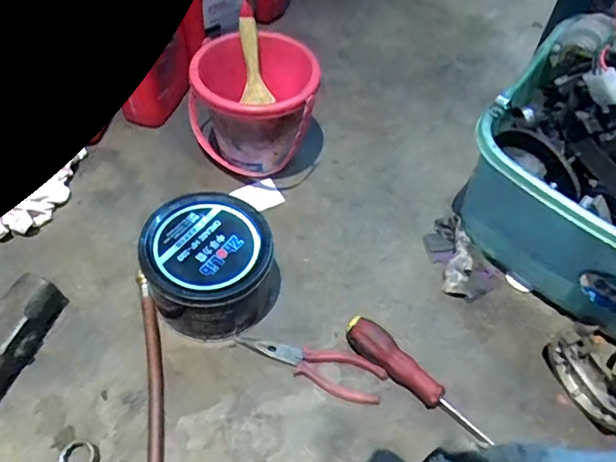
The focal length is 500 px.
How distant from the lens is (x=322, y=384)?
0.503 m

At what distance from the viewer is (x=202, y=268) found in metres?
0.475

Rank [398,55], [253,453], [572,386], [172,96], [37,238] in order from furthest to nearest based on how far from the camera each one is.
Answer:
[398,55] → [172,96] → [37,238] → [572,386] → [253,453]

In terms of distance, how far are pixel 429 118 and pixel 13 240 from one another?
0.651 meters

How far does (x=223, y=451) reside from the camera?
46.2cm

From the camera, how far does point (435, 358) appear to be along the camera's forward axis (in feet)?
1.728

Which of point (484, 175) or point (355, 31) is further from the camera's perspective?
point (355, 31)

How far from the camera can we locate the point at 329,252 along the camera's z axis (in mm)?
603

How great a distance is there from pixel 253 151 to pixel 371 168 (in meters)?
0.167

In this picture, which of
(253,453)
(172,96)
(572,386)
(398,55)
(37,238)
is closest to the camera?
(253,453)

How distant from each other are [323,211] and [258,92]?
0.178 meters

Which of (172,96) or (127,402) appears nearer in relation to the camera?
(127,402)

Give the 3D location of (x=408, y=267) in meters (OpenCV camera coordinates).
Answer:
(0.118, 0.043, 0.589)

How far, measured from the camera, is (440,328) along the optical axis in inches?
21.58

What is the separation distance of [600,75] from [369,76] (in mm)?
612

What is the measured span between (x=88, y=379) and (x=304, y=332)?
221 millimetres

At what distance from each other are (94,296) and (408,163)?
1.426 feet

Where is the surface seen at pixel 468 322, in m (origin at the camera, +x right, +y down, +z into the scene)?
(0.177, 0.101, 0.555)

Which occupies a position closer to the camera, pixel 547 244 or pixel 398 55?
pixel 547 244

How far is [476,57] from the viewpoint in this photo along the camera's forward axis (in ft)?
2.745

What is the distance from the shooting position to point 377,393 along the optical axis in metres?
0.502

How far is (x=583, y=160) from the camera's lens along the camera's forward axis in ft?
1.558

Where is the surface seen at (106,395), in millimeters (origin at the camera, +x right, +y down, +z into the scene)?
(-194, 159, 486)
